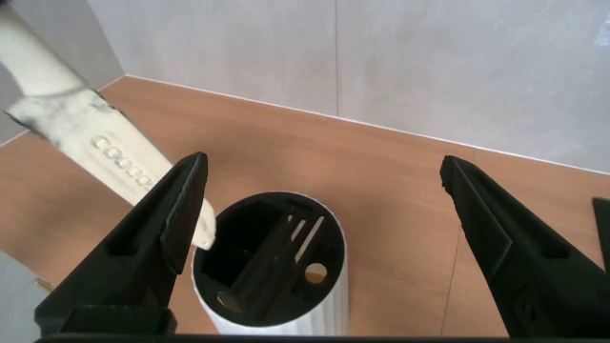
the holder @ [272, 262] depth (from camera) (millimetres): 283
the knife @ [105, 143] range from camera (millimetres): 199
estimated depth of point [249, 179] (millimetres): 661
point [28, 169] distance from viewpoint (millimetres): 803
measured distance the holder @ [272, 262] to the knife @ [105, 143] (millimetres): 164
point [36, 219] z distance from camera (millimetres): 652
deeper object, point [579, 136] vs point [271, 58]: point [271, 58]
